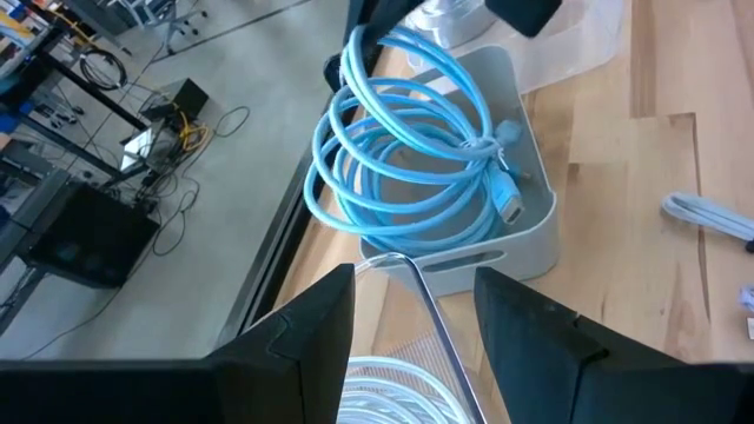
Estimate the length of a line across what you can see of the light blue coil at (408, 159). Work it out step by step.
Physical size ≈ 14.8 cm
Edge pixels: (393, 249), (428, 41)
Apparent size = √((428 − 393)² + (249 − 41)²) = 211 px
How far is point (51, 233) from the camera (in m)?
2.072
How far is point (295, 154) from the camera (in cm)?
225.4
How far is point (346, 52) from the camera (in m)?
0.241
